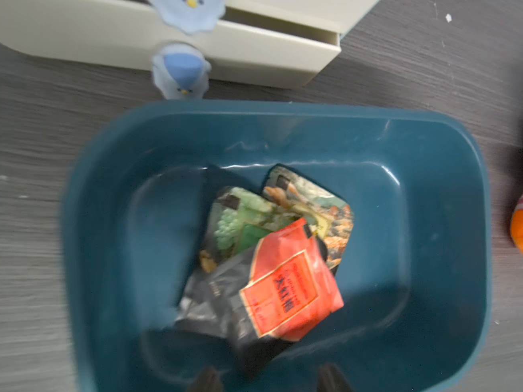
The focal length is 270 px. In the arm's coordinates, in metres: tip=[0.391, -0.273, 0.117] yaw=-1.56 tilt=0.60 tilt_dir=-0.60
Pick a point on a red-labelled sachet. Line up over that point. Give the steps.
Red-labelled sachet: at (288, 286)
Going straight down, the gripper lands at: (221, 326)
Gap right in the picture ≈ 0.036 m
Gap up in the picture ≈ 0.022 m
Picture right, in the arm's axes = (cos(yaw), sin(yaw)) = (cos(-1.56), sin(-1.56)) = (0.011, -1.000)
Picture up, in the arm's axes = (-sin(yaw), cos(yaw)) = (1.000, 0.011)
Move = gap right * picture right + gap up * picture up = 0.036 * (0.011, -1.000) + 0.022 * (1.000, 0.011) = (0.022, -0.036) m
Goal = tip + move = (0.391, -0.273) + (0.022, -0.036) = (0.413, -0.309) m
Distance to move = sqrt(0.022^2 + (-0.036)^2) = 0.042 m
Already lined up (within 0.02 m)? 0.042 >= 0.02, so no
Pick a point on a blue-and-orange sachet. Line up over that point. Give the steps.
Blue-and-orange sachet: at (325, 207)
Going straight down, the gripper lands at: (221, 326)
Gap right in the picture ≈ 0.081 m
Gap up in the picture ≈ 0.069 m
Picture right, in the arm's axes = (cos(yaw), sin(yaw)) = (cos(-1.56), sin(-1.56)) = (0.011, -1.000)
Picture up, in the arm's axes = (-sin(yaw), cos(yaw)) = (1.000, 0.011)
Move = gap right * picture right + gap up * picture up = 0.081 * (0.011, -1.000) + 0.069 * (1.000, 0.011) = (0.070, -0.080) m
Goal = tip + move = (0.391, -0.273) + (0.070, -0.080) = (0.461, -0.353) m
Distance to move = sqrt(0.070^2 + (-0.080)^2) = 0.106 m
Already lined up (within 0.02 m)? 0.106 >= 0.02, so no
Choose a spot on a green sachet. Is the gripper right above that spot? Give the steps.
Green sachet: at (238, 220)
Going straight down, the gripper lands at: (221, 326)
Gap right in the picture ≈ 0.012 m
Gap up in the picture ≈ 0.059 m
Picture right, in the arm's axes = (cos(yaw), sin(yaw)) = (cos(-1.56), sin(-1.56)) = (0.011, -1.000)
Picture up, in the arm's axes = (-sin(yaw), cos(yaw)) = (1.000, 0.011)
Move = gap right * picture right + gap up * picture up = 0.012 * (0.011, -1.000) + 0.059 * (1.000, 0.011) = (0.059, -0.011) m
Goal = tip + move = (0.391, -0.273) + (0.059, -0.011) = (0.450, -0.284) m
Distance to move = sqrt(0.059^2 + (-0.011)^2) = 0.060 m
Lined up (within 0.02 m)? 0.060 >= 0.02, so no
